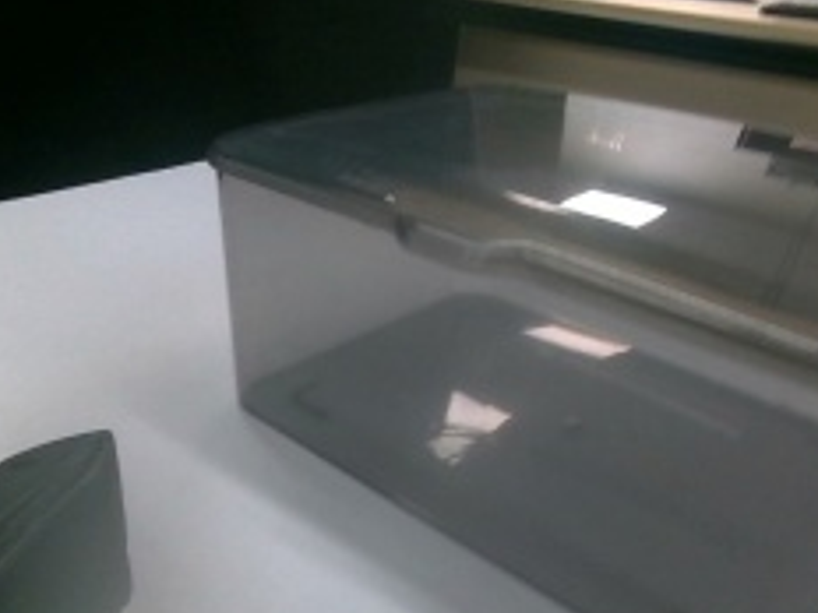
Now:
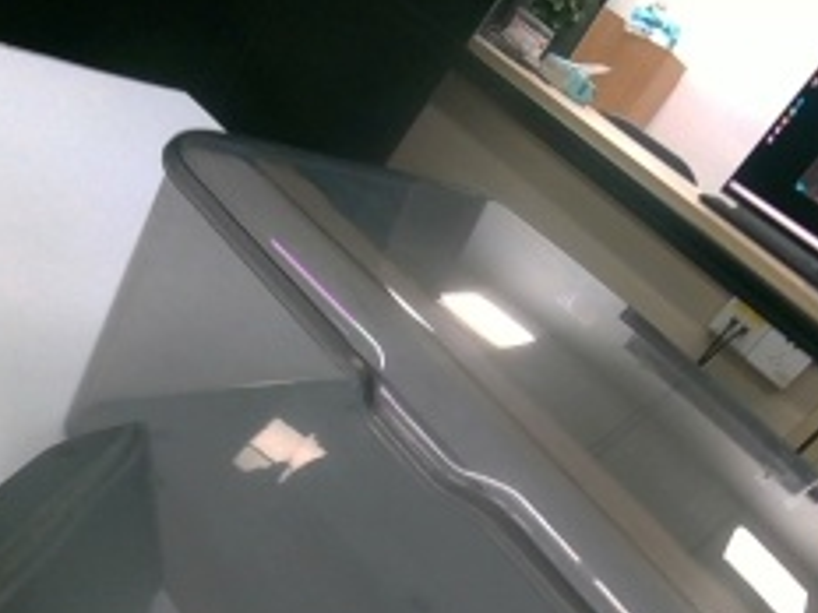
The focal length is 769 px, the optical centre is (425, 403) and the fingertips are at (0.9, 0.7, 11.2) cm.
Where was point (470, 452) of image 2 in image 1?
[494, 233]
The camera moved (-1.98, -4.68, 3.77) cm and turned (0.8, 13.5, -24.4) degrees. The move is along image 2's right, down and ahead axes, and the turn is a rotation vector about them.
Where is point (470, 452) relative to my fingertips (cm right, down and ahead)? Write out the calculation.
Same point in image 1: (494, 233)
Lens distortion: small
Without the rotation = (494, 233) rotated by (-0.8, -13.5, 24.4) degrees = (379, 250)
Shift in y = 250 − 452 = -202 px
Pixels from centre = 250 − 403 = -153 px
Depth = (focal length × move down − pixels from centre × move ahead) / shift = (769 × (-4.68) − (-153) × 3.77) / (-202) = (-3598.92 − (-576.81)) / (-202) = -3022.11 / (-202) = 15.0 cm
Right of the camera = (x − centre x) × depth / focal length = (470 − 425) × 15.0 / 769 = 0.9 cm
Down from the camera = (y − centre y) × depth / focal length = (452 − 403) × 15.0 / 769 = 1.0 cm
Offset = (right, down, depth) − fingertips = (0.9, 1.0, 15.0) − (0.9, 0.7, 11.2) = (0.0, 0.3, 3.8) cm
Between the fingers? no
